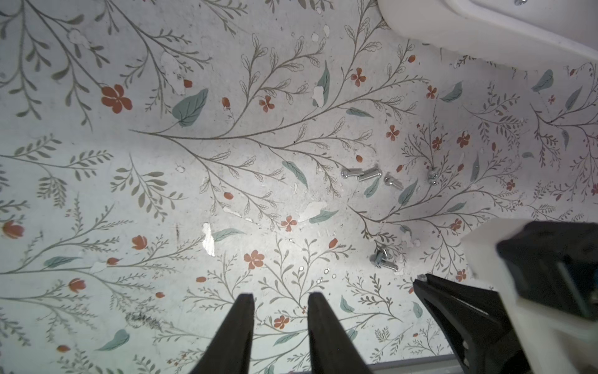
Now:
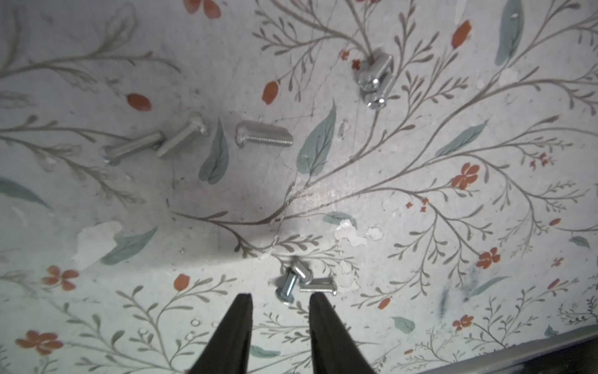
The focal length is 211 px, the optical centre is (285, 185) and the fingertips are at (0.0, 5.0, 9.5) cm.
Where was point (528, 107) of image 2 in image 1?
[479, 201]
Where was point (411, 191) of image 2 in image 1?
[435, 225]
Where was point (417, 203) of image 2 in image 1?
[436, 232]
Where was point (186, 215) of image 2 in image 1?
[351, 208]
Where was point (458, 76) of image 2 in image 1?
[458, 181]
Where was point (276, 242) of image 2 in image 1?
[378, 233]
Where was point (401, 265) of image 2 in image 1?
[424, 266]
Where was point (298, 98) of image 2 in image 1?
[407, 173]
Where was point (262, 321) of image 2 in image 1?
[354, 281]
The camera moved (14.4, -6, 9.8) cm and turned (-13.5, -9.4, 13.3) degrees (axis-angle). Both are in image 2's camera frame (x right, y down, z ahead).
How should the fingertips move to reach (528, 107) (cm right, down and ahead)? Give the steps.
Same point in image 1: (479, 201)
Lens distortion: small, but non-square pixels can throw off triangulation
Estimated depth ~ 10.7 cm
Right of the camera ~ 12.4 cm
Down from the camera ~ -3.7 cm
Offset = (right, down, depth) - fingertips = (12.4, -3.7, 10.7) - (0.0, 5.0, 9.5) = (12.4, -8.7, 1.2) cm
Between the fingers? no
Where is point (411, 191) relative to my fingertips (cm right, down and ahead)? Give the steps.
Same point in image 1: (435, 225)
Lens distortion: small
With the camera's turn undone = (435, 225) rotated by (13.5, 9.4, -13.3) degrees = (495, 132)
Parallax in x = 495 - 411 = 84 px
Pixels from centre = 495 - 285 = 210 px
Depth = (focal length * move right - pixels from centre * move ahead) / parallax = (211 * 14.4 - 210 * 9.8) / 84 = (3038.4 - 2058) / 84 = 980.4 / 84 = 11.7 cm
Right of the camera = (x - centre x) * depth / focal length = (411 - 285) * 11.7 / 211 = 7.0 cm
Down from the camera = (y - centre y) * depth / focal length = (191 - 185) * 11.7 / 211 = 0.3 cm
Offset = (right, down, depth) - fingertips = (7.0, 0.3, 11.7) - (0.0, 5.0, 9.5) = (7.0, -4.7, 2.2) cm
Between the fingers? no
